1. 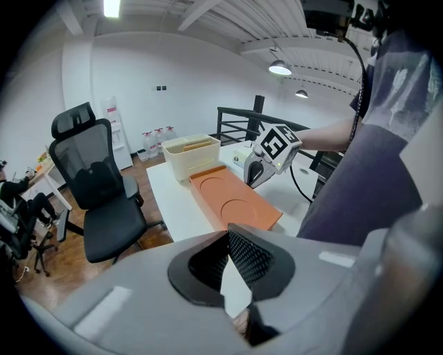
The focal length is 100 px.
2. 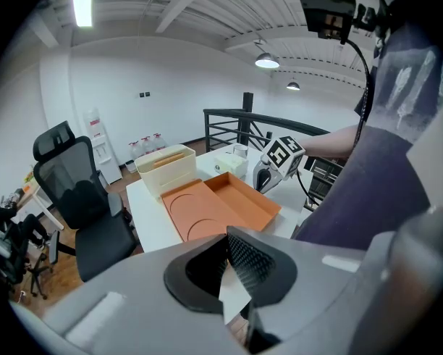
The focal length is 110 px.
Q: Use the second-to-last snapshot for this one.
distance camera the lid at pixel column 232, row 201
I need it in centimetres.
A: I'd estimate 25.7 centimeters.
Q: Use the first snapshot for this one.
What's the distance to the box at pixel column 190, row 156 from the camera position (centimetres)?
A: 34.0 centimeters, roughly.
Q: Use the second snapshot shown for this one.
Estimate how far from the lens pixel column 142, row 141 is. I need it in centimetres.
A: 169.8 centimeters.
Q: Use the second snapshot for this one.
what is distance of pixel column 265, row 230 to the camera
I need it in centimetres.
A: 28.8 centimeters or so.
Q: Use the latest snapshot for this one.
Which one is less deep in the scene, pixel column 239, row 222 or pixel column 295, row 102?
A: Pretty sure it's pixel column 239, row 222.
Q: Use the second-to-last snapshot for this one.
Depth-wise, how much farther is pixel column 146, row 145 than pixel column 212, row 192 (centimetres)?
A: Around 137.2 centimeters, I think.
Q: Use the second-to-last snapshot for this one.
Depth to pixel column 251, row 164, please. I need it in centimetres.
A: Looks like 30.6 centimeters.
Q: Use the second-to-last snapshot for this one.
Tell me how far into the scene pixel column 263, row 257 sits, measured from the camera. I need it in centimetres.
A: Roughly 6.0 centimeters.
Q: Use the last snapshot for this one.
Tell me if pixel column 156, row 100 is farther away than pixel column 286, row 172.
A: yes
